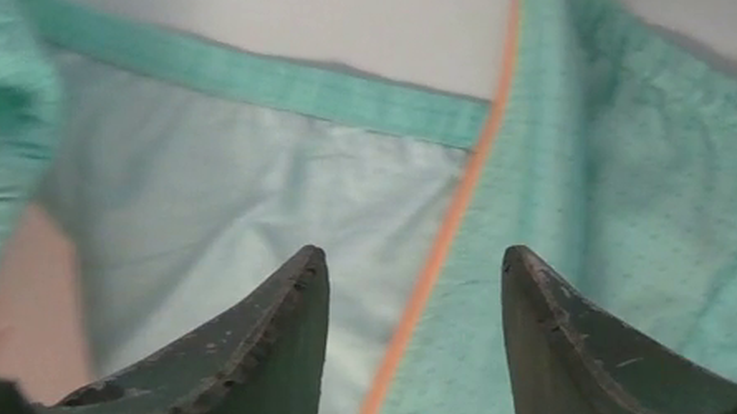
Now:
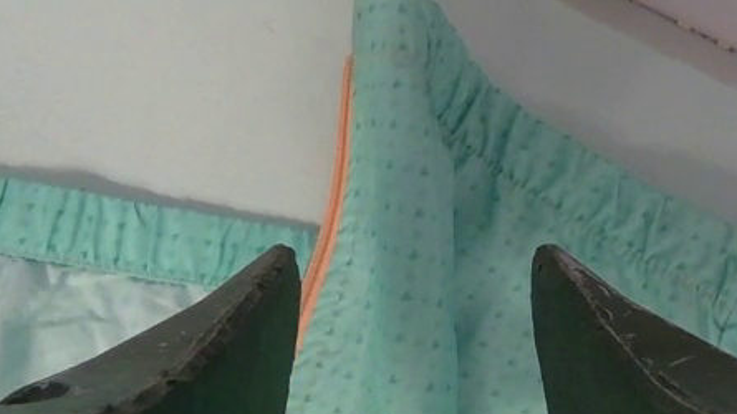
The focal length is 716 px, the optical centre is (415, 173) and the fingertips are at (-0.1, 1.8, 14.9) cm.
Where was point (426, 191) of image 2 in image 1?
[564, 84]
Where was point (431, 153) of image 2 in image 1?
[569, 58]
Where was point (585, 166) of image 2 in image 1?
[682, 62]
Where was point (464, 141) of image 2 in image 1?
[595, 46]
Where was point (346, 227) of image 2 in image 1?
[508, 108]
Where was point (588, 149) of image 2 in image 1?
[686, 50]
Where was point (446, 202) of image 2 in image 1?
[579, 89]
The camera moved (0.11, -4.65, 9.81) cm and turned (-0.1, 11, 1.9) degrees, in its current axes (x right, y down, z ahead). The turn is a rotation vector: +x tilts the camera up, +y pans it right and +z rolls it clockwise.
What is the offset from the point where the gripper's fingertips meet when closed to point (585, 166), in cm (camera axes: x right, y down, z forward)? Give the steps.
Same point in image 1: (682, 62)
Lens distortion: small
With the camera's turn undone = (682, 62) rotated by (0.1, -11, -1.9) degrees = (531, 60)
Parallax in y = 60 - 166 = -106 px
Pixels from centre = 60 - 173 = -113 px
Depth = (focal length * move down - pixels from centre * move ahead) / parallax = (716 * (-4.65) - (-113) * 9.81) / (-106) = (-3329.4 - (-1108.53)) / (-106) = -2220.87 / (-106) = 21.0 cm
Right of the camera = (x - centre x) * depth / focal length = (585 - 415) * 21.0 / 716 = 5.0 cm
Down from the camera = (y - centre y) * depth / focal length = (166 - 173) * 21.0 / 716 = -0.2 cm
From the fingertips = (right, down, depth) - fingertips = (5.0, -0.2, 21.0) - (-0.1, 1.8, 14.9) = (5.1, -2.0, 6.1) cm
Between the fingers? no
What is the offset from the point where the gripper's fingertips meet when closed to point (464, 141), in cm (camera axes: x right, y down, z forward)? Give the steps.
Same point in image 1: (595, 46)
Lens distortion: small
With the camera's turn undone = (595, 46) rotated by (0.1, -11, -1.9) degrees = (450, 45)
Parallax in y = 45 - 141 = -96 px
Pixels from centre = 45 - 173 = -128 px
Depth = (focal length * move down - pixels from centre * move ahead) / parallax = (716 * (-4.65) - (-128) * 9.81) / (-96) = (-3329.4 - (-1255.68)) / (-96) = -2073.72 / (-96) = 21.6 cm
Right of the camera = (x - centre x) * depth / focal length = (464 - 415) * 21.6 / 716 = 1.5 cm
Down from the camera = (y - centre y) * depth / focal length = (141 - 173) * 21.6 / 716 = -1.0 cm
From the fingertips = (right, down, depth) - fingertips = (1.5, -1.0, 21.6) - (-0.1, 1.8, 14.9) = (1.6, -2.8, 6.7) cm
Between the fingers? no
